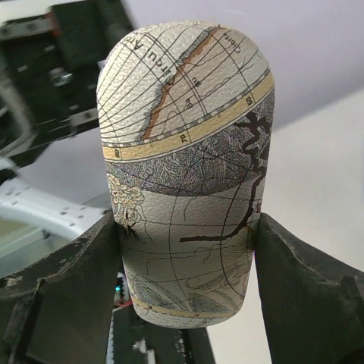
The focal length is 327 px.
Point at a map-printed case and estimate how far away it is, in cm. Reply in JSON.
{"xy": [187, 151], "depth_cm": 10.5}
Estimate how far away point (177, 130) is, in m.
0.10
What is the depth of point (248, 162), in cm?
11.2
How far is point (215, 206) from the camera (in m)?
0.12
